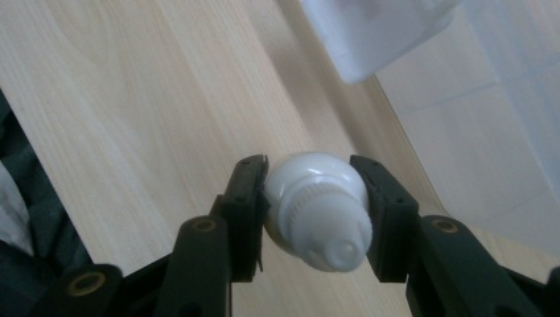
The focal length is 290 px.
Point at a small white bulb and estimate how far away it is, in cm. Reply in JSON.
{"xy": [316, 204], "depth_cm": 6.9}
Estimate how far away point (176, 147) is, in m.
0.179
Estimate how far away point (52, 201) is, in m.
0.249
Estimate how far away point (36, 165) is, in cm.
24.4
